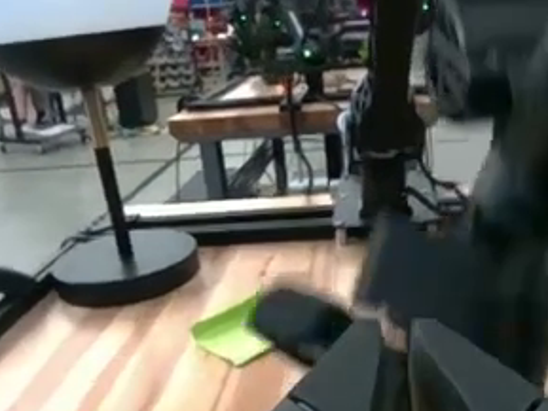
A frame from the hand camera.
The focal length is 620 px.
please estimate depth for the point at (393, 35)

617 millimetres

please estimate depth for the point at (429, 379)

84 millimetres

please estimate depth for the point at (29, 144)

5675 millimetres

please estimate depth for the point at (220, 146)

1905 millimetres

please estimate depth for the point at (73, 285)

646 millimetres

